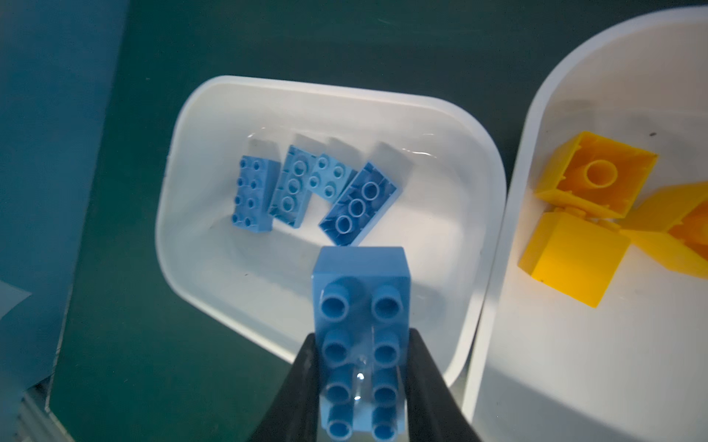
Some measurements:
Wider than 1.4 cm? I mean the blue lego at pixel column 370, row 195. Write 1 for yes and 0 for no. 1
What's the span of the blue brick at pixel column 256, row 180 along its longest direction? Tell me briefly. Somewhere around 6.3 cm.
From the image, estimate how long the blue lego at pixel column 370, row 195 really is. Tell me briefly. Around 6.3 cm long.
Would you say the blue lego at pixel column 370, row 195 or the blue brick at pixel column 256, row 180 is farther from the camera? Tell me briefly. The blue brick is farther.
